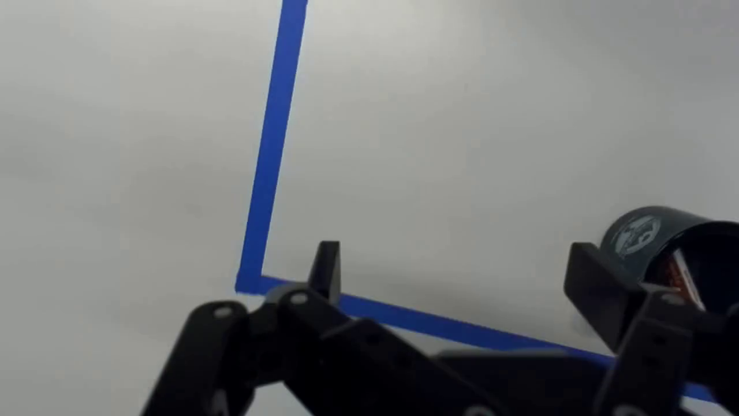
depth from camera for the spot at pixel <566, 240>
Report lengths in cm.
Around 41.4 cm.
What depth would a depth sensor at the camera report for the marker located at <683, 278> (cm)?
Around 34.6 cm.
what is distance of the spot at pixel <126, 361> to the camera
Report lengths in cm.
49.1 cm from the camera.
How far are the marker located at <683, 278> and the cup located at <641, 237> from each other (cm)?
Somewhere around 4.4 cm.
